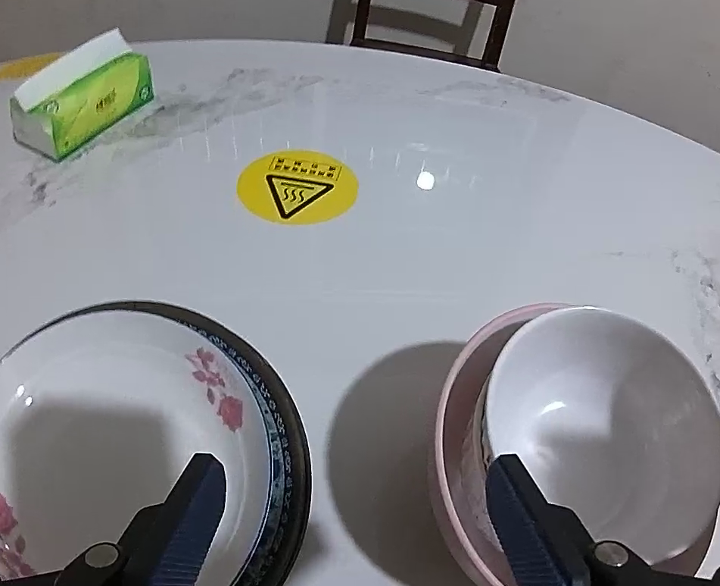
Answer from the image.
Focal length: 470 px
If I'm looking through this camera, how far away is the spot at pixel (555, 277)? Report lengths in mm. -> 348
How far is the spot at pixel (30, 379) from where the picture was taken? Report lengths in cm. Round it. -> 21
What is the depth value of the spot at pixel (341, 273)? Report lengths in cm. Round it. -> 32
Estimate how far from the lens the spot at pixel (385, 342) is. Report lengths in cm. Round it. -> 29
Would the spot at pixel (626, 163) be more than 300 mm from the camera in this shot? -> Yes
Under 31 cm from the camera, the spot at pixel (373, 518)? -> Yes
